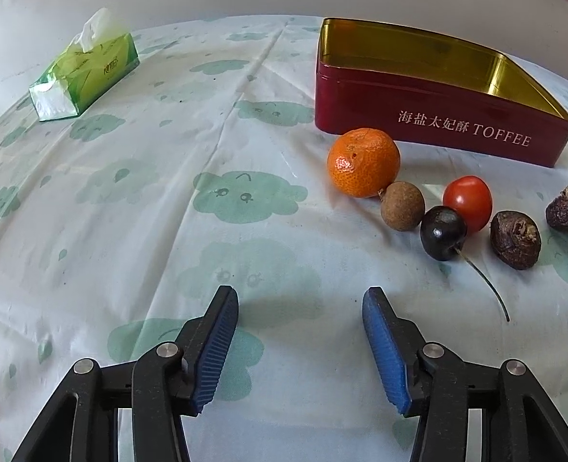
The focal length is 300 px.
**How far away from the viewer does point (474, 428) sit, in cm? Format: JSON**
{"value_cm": 8.4}

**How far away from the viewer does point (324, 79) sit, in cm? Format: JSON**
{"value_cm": 17.5}

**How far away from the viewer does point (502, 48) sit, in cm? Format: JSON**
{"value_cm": 46.3}

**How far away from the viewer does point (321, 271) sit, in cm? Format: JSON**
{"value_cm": 13.7}

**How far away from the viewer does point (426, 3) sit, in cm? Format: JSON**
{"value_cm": 44.6}

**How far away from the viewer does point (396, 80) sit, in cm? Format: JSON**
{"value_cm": 16.4}

